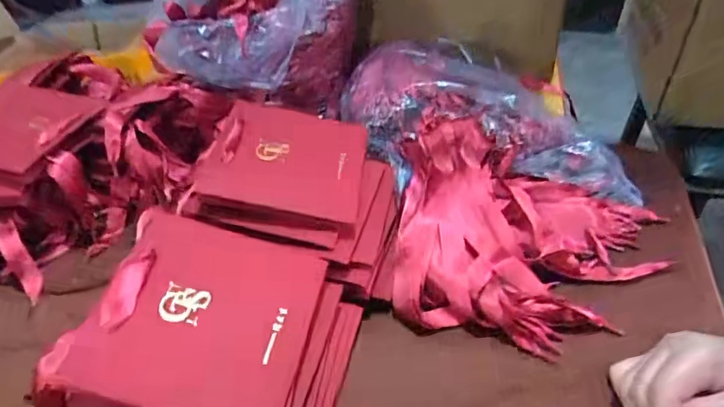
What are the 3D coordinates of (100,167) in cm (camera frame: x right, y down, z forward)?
(-29.2, -4.0, 53.3)

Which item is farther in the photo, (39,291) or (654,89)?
(654,89)

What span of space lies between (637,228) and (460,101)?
0.241m

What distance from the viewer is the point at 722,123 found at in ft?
2.131

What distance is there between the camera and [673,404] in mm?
305

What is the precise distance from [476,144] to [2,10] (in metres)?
2.241

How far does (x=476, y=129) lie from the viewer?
0.501m

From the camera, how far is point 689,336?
0.332m

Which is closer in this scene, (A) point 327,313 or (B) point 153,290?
(B) point 153,290

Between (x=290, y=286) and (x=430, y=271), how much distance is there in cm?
13.8

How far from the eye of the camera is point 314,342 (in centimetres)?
36.5

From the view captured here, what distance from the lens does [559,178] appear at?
0.499 metres

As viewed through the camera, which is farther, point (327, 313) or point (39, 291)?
point (39, 291)

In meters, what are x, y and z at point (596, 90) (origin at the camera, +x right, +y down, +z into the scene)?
(0.710, -0.341, 1.441)

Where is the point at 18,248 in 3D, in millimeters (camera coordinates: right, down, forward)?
(-351, 46, 487)

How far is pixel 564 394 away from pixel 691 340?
0.097 metres

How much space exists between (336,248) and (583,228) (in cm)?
23.9

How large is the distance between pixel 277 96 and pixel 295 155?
0.804 feet

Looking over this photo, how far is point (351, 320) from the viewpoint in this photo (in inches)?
15.77

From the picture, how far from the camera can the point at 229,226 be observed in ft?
1.376

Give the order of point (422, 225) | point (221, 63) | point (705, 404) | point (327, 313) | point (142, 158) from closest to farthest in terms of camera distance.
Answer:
point (705, 404) → point (327, 313) → point (422, 225) → point (142, 158) → point (221, 63)

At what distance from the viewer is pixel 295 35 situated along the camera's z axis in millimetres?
639

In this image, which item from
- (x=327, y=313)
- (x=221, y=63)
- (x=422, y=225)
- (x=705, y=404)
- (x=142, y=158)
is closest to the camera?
(x=705, y=404)
